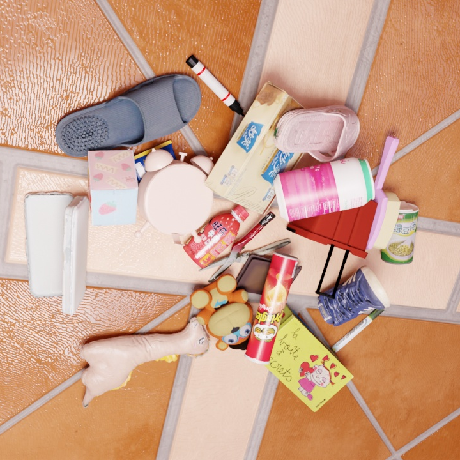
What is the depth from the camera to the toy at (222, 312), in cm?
117.3
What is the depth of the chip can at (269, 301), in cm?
114.6
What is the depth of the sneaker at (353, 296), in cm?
116.7
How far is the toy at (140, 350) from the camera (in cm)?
118.2
